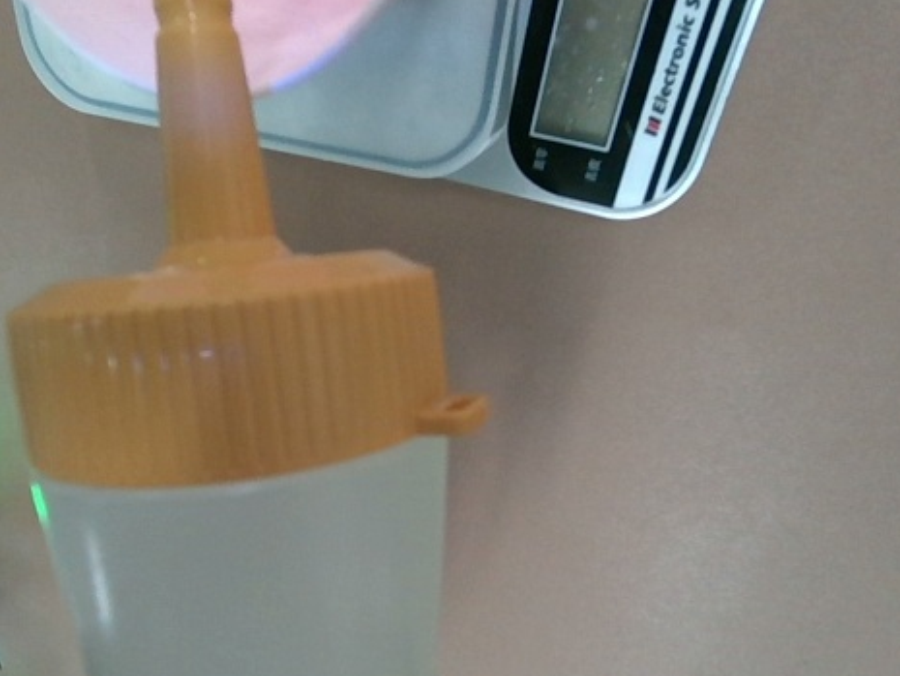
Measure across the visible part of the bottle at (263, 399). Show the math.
Physical size ≈ 4.7 cm
Edge pixels: (28, 438), (443, 370)
Apparent size = sqrt((443 - 28)^2 + (438 - 370)^2) = 421 px
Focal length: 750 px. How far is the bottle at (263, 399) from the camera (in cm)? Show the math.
Depth = focal length * physical size / apparent size = 750 * 4.7 / 421 = 8.4 cm
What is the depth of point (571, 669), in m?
0.348
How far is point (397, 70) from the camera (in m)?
0.191
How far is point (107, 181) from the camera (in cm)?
29.0
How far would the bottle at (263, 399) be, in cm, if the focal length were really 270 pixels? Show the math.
Depth = focal length * physical size / apparent size = 270 * 4.7 / 421 = 3.0 cm
